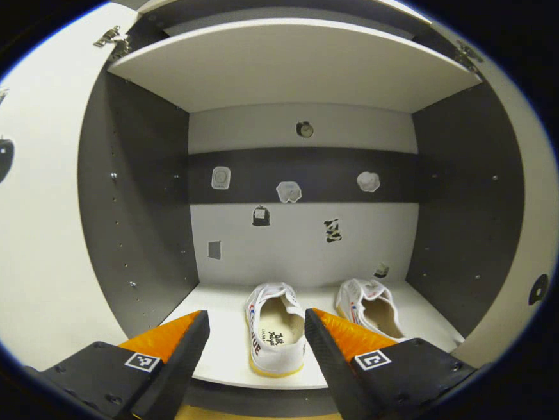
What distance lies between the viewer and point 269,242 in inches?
15.88

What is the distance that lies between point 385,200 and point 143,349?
0.439 meters

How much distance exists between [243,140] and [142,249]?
282mm

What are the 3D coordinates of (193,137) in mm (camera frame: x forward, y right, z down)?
(370, -173, -172)

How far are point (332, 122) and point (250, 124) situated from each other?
0.522ft

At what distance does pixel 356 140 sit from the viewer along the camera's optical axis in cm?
36.2

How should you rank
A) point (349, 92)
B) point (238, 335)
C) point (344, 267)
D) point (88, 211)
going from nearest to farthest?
point (88, 211)
point (238, 335)
point (349, 92)
point (344, 267)

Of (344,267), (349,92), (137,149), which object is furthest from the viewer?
(344,267)

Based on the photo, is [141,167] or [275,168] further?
[275,168]

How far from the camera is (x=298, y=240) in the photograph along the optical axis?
400mm

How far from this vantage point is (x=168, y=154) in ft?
1.005

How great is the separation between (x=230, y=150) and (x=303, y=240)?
245 millimetres

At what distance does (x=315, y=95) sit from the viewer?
322 millimetres

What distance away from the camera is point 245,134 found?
367 mm

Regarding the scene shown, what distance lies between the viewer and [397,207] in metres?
0.381

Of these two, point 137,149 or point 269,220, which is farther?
point 269,220

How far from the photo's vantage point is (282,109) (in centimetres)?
35.7

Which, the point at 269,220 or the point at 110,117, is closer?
the point at 110,117

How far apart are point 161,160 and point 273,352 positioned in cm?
34.5

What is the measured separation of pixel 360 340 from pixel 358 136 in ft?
1.254

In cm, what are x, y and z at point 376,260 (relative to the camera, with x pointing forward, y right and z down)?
(40.3, 21.7, 12.2)

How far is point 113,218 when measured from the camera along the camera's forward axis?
0.180m

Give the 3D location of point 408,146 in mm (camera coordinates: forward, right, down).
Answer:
(358, 281, -154)
